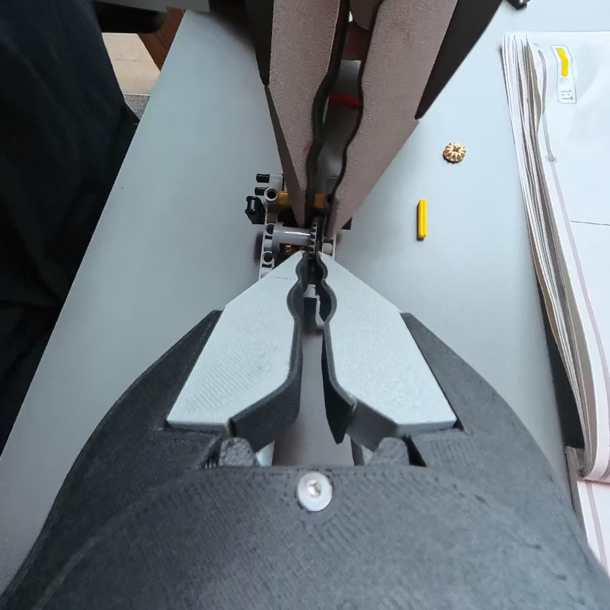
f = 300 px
Roughly how far is the black gear at (314, 232) from the grey sleeve at (291, 235) in the actual scene, in cm? Leave out the unit.
1.2
Does the camera see the black gear at (314, 232) at a greater distance than the tan gear at (454, 152)?
Nope.
More than 20 centimeters between the camera and the grey sleeve at (291, 235)?
Nope.
What's the depth of the yellow axle at (422, 218) in this frame, in cm? Leave out the unit.
16.6
